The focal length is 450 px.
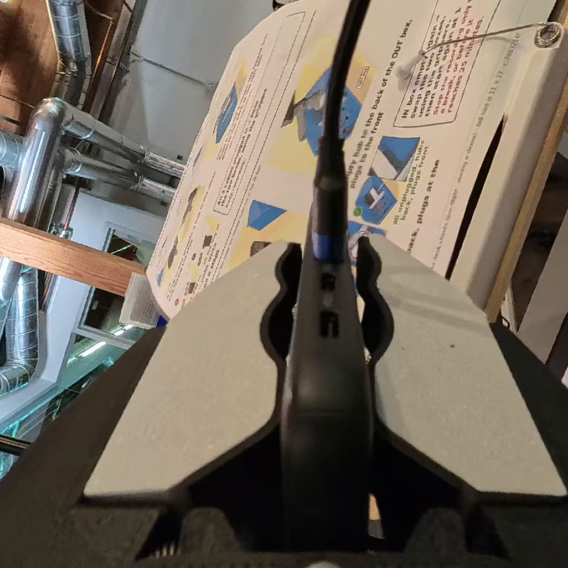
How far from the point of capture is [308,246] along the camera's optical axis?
0.107 m

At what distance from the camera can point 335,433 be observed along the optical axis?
2.42 inches

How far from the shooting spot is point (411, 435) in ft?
0.224

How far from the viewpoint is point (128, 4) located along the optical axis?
3811 millimetres

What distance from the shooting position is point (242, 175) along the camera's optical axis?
1.182 feet

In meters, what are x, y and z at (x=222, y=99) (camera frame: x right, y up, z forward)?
(-0.058, 0.192, 0.471)

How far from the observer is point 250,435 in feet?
0.232

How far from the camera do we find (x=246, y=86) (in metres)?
0.400

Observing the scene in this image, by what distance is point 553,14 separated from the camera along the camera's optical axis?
0.724 ft

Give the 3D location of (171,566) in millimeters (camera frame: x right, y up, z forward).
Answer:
(-12, -32, 53)

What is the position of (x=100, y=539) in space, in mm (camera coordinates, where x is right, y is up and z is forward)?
(-23, -33, 60)

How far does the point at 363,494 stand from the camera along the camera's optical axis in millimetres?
62
